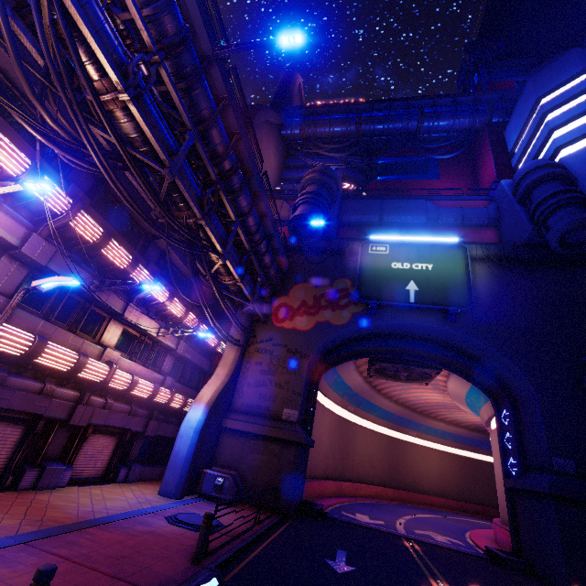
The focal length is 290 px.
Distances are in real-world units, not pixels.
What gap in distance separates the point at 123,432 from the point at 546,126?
1564 inches

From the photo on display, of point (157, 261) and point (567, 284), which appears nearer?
point (157, 261)

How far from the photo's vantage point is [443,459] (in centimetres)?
4597

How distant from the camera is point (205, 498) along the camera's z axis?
15.0 meters

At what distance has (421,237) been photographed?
21.7 metres

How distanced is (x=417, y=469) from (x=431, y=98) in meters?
51.8

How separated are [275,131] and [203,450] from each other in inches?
1578

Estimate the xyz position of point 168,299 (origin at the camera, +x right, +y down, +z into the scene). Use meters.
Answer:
(-6.83, 0.38, 16.14)

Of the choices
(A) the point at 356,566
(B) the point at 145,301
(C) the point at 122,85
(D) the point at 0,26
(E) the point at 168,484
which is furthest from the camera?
(B) the point at 145,301

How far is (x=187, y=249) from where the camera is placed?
12484mm

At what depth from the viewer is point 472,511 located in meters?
43.6

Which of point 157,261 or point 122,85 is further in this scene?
point 157,261

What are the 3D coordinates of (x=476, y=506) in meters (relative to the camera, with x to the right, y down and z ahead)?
(27.55, 32.08, 43.97)

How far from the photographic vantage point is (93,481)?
13.7m

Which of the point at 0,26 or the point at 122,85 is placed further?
the point at 122,85

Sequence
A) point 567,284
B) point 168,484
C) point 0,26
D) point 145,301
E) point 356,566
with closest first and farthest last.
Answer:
point 0,26
point 356,566
point 168,484
point 145,301
point 567,284

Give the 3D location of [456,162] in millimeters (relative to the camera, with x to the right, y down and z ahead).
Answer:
(22975, -18341, 41188)

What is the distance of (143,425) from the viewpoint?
15.9 m

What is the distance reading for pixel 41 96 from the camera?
7.52 m

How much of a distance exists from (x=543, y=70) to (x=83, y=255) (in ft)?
139

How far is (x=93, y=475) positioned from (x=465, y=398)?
28.7 m

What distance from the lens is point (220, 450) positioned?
57.7ft

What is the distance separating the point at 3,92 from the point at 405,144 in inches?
1843
